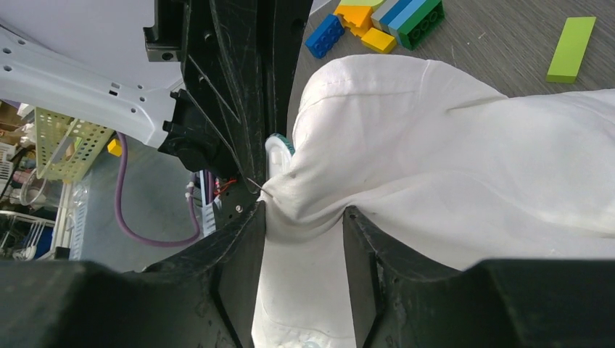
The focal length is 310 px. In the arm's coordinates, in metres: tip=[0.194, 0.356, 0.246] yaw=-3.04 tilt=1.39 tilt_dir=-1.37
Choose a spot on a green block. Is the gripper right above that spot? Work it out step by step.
Green block: at (571, 47)
Going straight down, the gripper lands at: (302, 210)
Gap right in the image ~ 0.207 m
Gap up in the image ~ 0.219 m
Image right, in the arm's axes = (cos(yaw), sin(yaw)) = (cos(-3.04), sin(-3.04)) = (-0.995, -0.101)
Image up, in the arm's axes = (-sin(yaw), cos(yaw)) = (0.101, -0.995)
Move = gap right * image right + gap up * image up = 0.207 * (-0.995, -0.101) + 0.219 * (0.101, -0.995) = (-0.184, -0.239) m
Target = tip + move = (0.194, 0.356) + (-0.184, -0.239) = (0.010, 0.117) m
Length of the move = sqrt((-0.184)**2 + (-0.239)**2) = 0.302 m
Lined up (within 0.02 m)? 0.302 >= 0.02, so no
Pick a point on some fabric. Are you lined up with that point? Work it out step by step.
Fabric: at (475, 168)
Going straight down, the gripper lands at: (302, 210)
Gap right in the image ~ 0.078 m
Gap up in the image ~ 0.028 m
Image right, in the arm's axes = (cos(yaw), sin(yaw)) = (cos(-3.04), sin(-3.04)) = (-0.995, -0.101)
Image up, in the arm's axes = (-sin(yaw), cos(yaw)) = (0.101, -0.995)
Move = gap right * image right + gap up * image up = 0.078 * (-0.995, -0.101) + 0.028 * (0.101, -0.995) = (-0.075, -0.036) m
Target = tip + move = (0.194, 0.356) + (-0.075, -0.036) = (0.119, 0.320) m
Length of the move = sqrt((-0.075)**2 + (-0.036)**2) = 0.083 m
Lined up (within 0.02 m)? 0.083 >= 0.02, so no
